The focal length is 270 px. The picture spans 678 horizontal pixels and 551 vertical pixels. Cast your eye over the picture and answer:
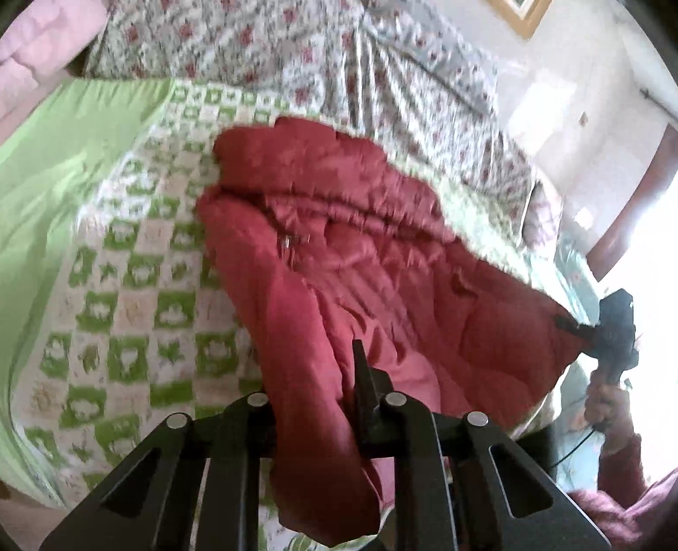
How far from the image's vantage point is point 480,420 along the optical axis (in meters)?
0.068

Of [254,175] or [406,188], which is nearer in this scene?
[254,175]

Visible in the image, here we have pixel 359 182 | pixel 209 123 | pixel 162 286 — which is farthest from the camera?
pixel 209 123

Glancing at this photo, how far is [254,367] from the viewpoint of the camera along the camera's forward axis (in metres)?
0.225

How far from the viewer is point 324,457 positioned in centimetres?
6.1

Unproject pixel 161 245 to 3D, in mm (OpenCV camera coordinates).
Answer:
(-195, -34, 250)

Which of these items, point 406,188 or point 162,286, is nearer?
point 162,286

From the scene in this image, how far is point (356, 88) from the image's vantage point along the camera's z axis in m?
0.565

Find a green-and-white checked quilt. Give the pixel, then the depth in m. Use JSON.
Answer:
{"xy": [134, 298], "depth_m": 0.202}

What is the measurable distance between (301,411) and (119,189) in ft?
1.215

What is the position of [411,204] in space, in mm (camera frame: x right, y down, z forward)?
(130, -126, 455)

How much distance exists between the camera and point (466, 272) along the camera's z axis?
424 mm

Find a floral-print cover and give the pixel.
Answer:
[295,45]

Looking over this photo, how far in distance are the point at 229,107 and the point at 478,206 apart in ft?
2.801

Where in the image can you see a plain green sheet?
(55, 167)

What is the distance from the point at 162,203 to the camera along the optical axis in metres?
0.282

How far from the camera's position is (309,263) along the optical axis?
302 mm

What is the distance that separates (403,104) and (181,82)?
580mm

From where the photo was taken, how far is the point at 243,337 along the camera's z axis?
23.8 cm

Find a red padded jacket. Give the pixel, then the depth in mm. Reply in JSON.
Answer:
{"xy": [339, 237], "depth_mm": 357}

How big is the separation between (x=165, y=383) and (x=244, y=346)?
0.083 m
